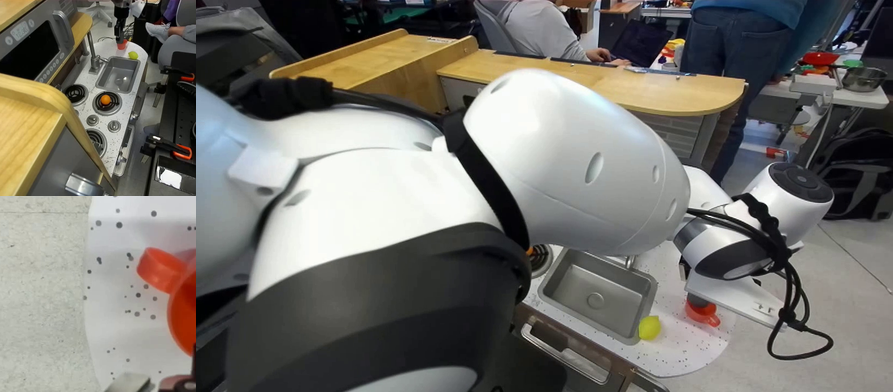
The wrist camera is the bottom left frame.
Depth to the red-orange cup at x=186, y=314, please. It's about 0.182 m away.
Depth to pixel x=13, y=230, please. It's about 0.826 m away.
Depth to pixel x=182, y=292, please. It's about 0.178 m away.
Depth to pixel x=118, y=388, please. It's about 0.122 m away.
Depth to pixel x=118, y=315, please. It's about 0.227 m away.
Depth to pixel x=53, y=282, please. It's about 0.853 m away.
